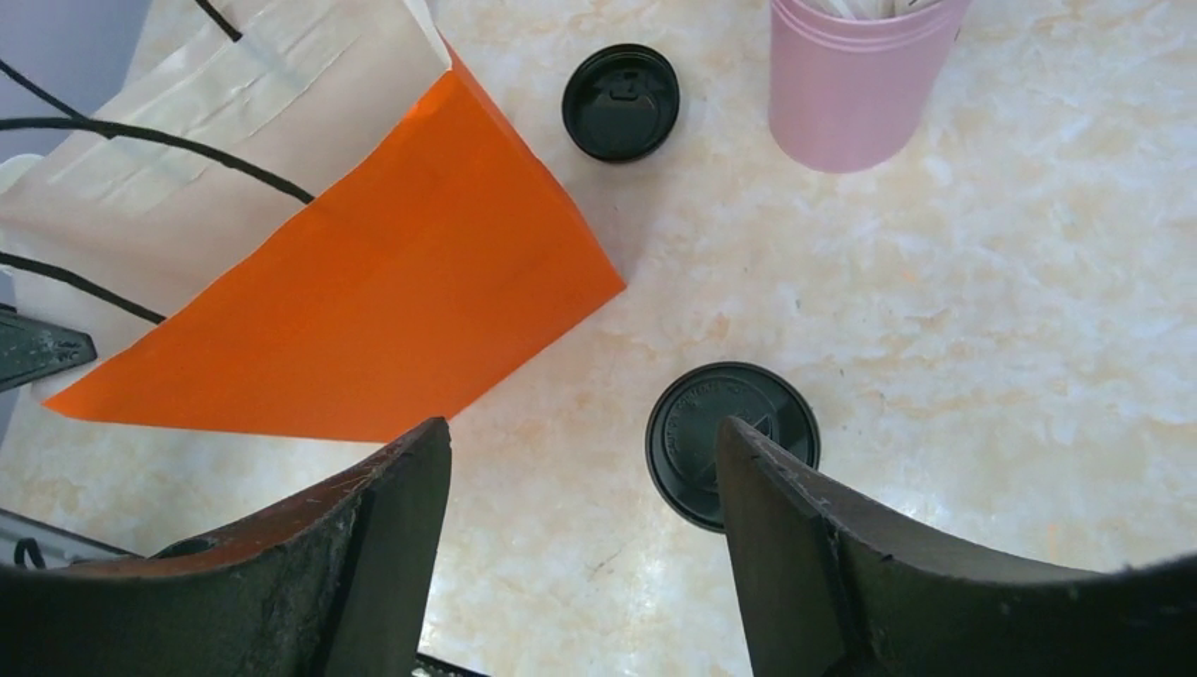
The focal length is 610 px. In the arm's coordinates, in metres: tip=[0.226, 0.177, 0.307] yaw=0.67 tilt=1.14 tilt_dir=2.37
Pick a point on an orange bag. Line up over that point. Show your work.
Orange bag: at (429, 274)
Where the gripper would land: (681, 466)
Gap right in the image ≈ -0.108 m
Gap up in the image ≈ 0.089 m
Image right, in the arm's axes = (cos(yaw), sin(yaw)) = (cos(0.67), sin(0.67)) = (0.784, 0.621)
Image up, in the arm's axes = (-sin(yaw), cos(yaw)) = (-0.621, 0.784)
Move = gap right · image right + gap up · image up = -0.108 · (0.784, 0.621) + 0.089 · (-0.621, 0.784) = (-0.140, 0.003) m
New position = tip + move = (0.226, 0.177) + (-0.140, 0.003) = (0.086, 0.180) m
Distance to move = √((-0.140)² + 0.003²) = 0.140 m
Already lined up (within 0.02 m)? 0.140 ≥ 0.02, so no
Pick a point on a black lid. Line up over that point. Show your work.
Black lid: at (621, 99)
Where the gripper would land: (681, 466)
Gap right in the image ≈ -0.049 m
Gap up in the image ≈ 0.292 m
Image right, in the arm's axes = (cos(yaw), sin(yaw)) = (cos(0.67), sin(0.67)) = (0.784, 0.621)
Image up, in the arm's axes = (-sin(yaw), cos(yaw)) = (-0.621, 0.784)
Move = gap right · image right + gap up · image up = -0.049 · (0.784, 0.621) + 0.292 · (-0.621, 0.784) = (-0.220, 0.198) m
New position = tip + move = (0.226, 0.177) + (-0.220, 0.198) = (0.006, 0.375) m
Distance to move = √((-0.220)² + 0.198²) = 0.296 m
Already lined up (within 0.02 m)? 0.296 ≥ 0.02, so no
